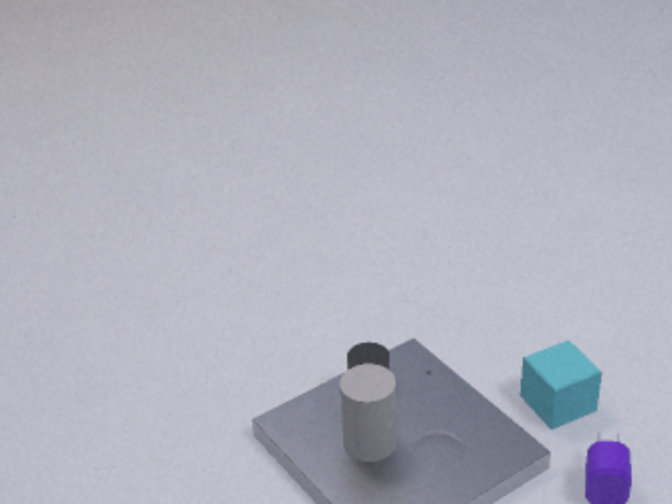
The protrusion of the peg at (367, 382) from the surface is 5.3 centimetres.
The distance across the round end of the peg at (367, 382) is 3.5 centimetres.
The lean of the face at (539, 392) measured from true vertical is 1 degree.
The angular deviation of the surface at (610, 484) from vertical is 1 degree.
